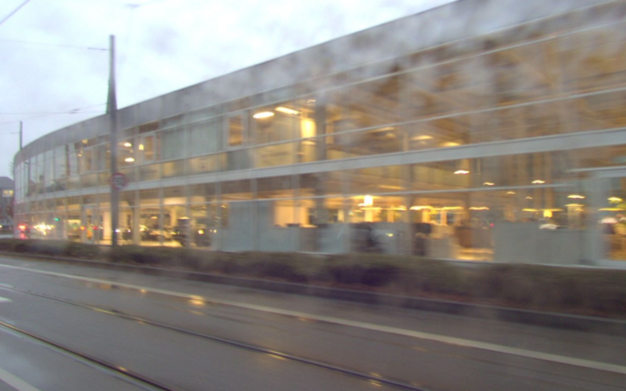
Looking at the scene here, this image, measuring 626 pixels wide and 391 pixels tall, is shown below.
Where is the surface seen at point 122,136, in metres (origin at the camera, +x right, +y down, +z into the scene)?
(-10.39, -3.14, 26.70)

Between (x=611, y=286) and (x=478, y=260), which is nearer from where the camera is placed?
(x=611, y=286)

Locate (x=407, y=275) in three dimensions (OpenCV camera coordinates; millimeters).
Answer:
(1713, 1394, 8739)

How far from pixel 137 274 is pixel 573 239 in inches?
452

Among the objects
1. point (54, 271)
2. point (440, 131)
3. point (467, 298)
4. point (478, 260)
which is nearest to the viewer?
point (467, 298)

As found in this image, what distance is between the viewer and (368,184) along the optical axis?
2007 cm

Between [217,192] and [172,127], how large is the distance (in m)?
4.82

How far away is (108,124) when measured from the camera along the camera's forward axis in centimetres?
2626

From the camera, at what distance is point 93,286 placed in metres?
11.5

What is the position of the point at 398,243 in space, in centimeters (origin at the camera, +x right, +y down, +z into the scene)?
(269, 147, 1529)

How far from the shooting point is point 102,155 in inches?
1061

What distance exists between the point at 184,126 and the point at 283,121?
5088mm

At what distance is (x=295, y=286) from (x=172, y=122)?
1469 cm

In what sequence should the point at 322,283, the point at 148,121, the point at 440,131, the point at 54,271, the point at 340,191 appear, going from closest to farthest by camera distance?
the point at 322,283
the point at 54,271
the point at 340,191
the point at 148,121
the point at 440,131

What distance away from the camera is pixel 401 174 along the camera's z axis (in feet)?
46.7

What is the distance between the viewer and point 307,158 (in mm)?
20617

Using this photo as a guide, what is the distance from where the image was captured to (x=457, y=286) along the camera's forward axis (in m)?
8.33

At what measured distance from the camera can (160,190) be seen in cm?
2261

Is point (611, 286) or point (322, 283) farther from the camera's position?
point (322, 283)

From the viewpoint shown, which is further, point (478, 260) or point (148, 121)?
point (148, 121)

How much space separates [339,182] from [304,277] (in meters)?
8.67

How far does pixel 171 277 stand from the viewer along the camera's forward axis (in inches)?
510

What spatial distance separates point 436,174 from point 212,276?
21.7 feet
